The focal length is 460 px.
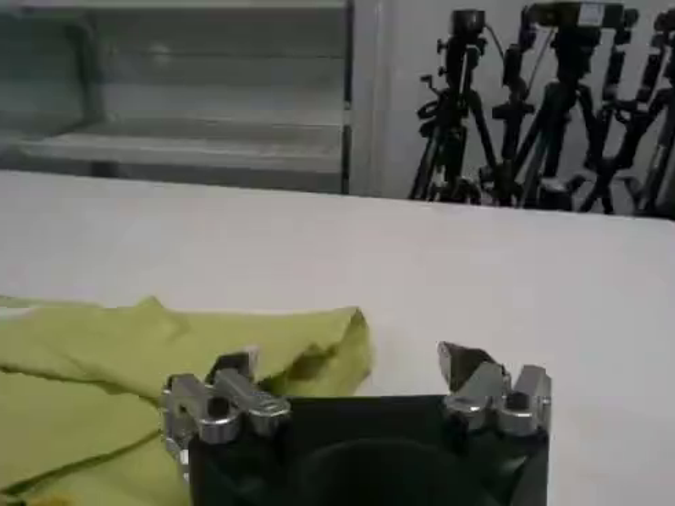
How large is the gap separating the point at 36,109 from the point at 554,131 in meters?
1.43

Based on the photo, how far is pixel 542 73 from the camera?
1.17 meters

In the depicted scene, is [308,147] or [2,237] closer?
[2,237]

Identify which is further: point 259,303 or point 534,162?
point 534,162

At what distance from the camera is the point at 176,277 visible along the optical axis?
1.421 feet

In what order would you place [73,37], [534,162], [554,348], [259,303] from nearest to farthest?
1. [554,348]
2. [259,303]
3. [534,162]
4. [73,37]

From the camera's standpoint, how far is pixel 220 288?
1.361 feet

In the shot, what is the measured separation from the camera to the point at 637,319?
1.225ft

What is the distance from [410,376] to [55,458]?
0.698 feet

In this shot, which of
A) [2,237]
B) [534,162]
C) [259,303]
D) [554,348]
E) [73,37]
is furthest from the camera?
[73,37]

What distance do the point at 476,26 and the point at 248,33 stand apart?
0.71 m

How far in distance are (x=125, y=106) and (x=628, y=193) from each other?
158.7 cm

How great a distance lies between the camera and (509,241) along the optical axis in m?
0.52

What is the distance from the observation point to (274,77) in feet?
4.59

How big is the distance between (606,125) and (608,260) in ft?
2.97

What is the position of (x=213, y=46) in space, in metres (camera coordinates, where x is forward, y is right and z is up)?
(1.399, -0.377, 0.630)

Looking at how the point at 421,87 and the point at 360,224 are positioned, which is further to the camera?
the point at 421,87

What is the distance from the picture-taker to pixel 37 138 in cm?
129.8

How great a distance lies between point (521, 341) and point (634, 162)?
1208mm

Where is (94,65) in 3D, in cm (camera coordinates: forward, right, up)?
(148.6, -79.0, 60.8)

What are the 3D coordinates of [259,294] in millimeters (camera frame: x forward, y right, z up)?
(405, -69, -37)

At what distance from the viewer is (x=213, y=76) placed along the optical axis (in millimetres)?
1433

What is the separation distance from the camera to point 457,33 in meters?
1.03
